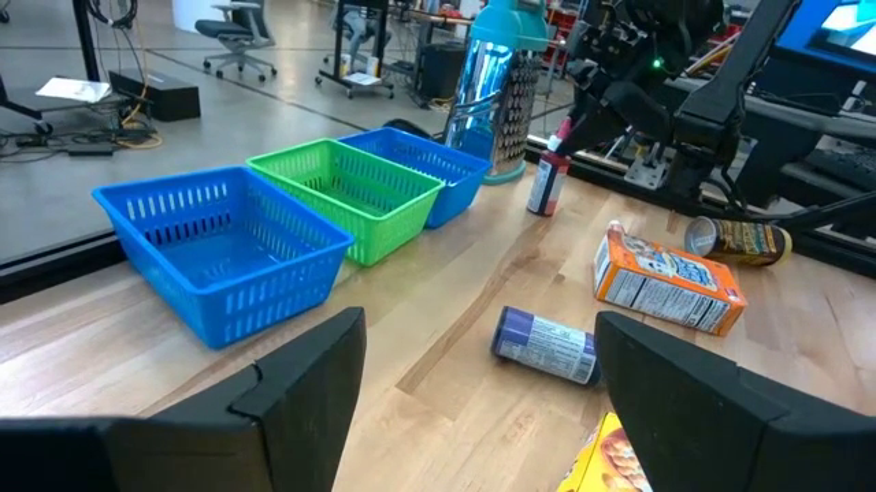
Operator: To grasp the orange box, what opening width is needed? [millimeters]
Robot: 78 mm
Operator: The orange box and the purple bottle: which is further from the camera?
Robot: the orange box
